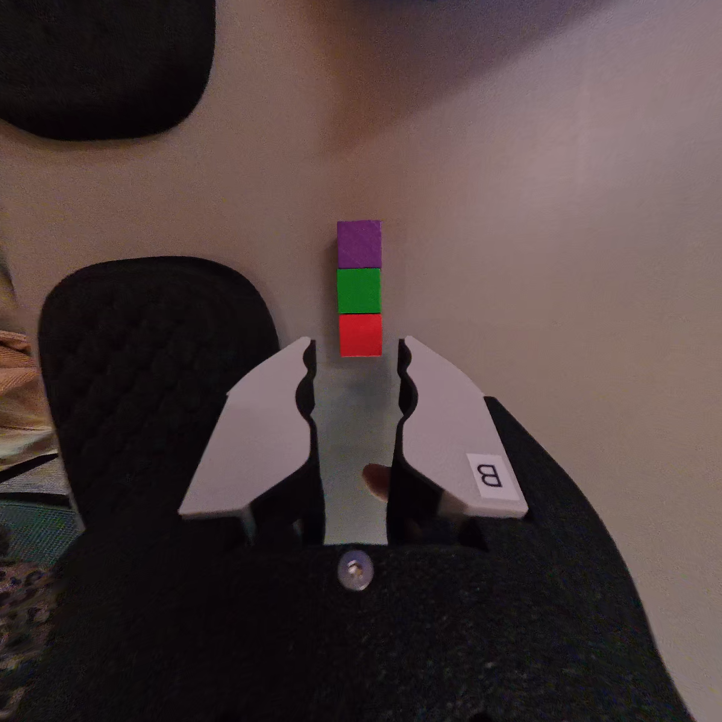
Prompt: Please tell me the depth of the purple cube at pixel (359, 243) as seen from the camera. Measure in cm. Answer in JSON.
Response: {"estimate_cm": 13.7}

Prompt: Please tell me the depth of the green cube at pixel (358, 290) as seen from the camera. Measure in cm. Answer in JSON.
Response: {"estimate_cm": 14.0}

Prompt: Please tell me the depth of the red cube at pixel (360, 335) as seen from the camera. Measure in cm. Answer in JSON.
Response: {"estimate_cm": 14.5}

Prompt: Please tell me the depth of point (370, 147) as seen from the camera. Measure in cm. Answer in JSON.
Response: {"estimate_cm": 14.7}

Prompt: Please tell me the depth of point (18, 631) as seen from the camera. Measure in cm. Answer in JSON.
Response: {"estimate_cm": 19.4}

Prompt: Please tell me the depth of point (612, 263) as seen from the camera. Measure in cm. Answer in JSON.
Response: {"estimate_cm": 15.0}

